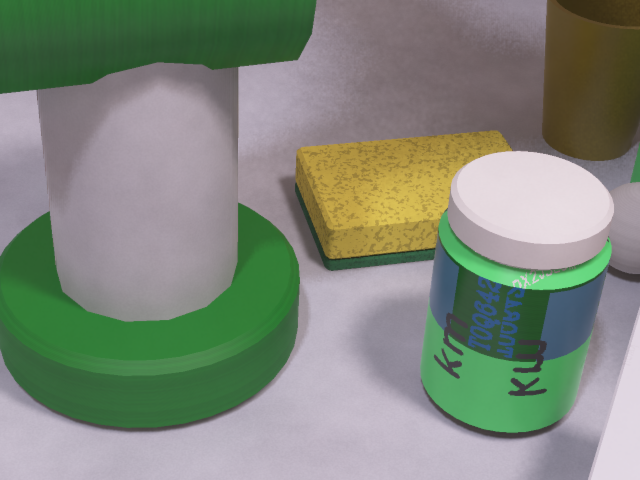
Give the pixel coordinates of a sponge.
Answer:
[383,195]

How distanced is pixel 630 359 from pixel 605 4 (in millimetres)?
311

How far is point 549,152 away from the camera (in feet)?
2.054

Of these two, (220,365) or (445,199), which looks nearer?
(220,365)

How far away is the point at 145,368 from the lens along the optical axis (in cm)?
42.5

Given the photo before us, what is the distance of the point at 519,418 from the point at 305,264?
138mm

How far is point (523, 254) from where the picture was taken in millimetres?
398

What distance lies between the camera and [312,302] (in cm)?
51.3

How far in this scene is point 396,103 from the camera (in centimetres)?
66.2

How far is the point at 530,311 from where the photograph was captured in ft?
1.342

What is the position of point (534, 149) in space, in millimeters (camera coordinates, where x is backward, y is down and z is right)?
(-628, -49, 117)

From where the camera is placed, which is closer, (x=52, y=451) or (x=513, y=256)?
(x=513, y=256)

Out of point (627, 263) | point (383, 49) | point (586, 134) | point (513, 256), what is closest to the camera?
point (513, 256)

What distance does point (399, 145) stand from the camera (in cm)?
57.4

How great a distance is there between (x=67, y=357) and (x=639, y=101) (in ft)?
1.093

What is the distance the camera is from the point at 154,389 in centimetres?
42.9

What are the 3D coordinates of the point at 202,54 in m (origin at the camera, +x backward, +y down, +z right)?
(-0.381, -0.062, -0.039)

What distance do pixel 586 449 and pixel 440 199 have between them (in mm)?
143
